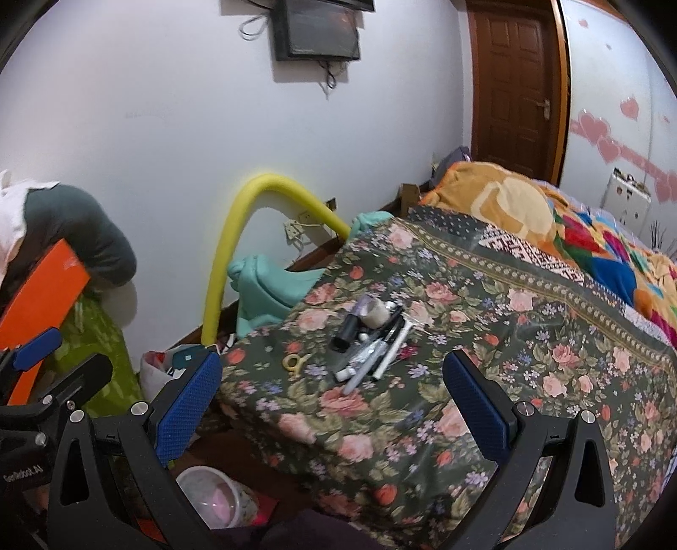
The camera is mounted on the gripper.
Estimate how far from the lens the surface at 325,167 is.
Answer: around 1.099 metres
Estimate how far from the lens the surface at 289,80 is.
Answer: around 0.763 metres
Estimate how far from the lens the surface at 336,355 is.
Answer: around 0.337 metres
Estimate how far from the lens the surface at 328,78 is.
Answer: around 0.871 metres
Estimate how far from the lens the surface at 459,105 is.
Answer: around 1.877 metres
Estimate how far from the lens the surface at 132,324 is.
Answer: around 0.706 metres
